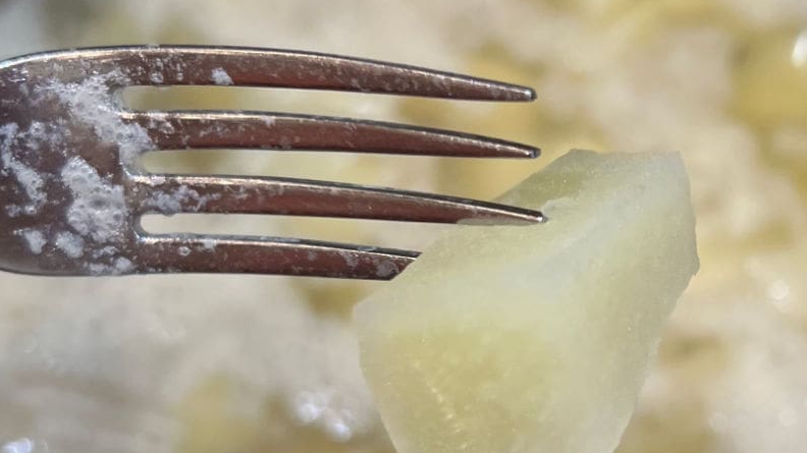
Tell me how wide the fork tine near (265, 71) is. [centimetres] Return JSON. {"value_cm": 0.4}
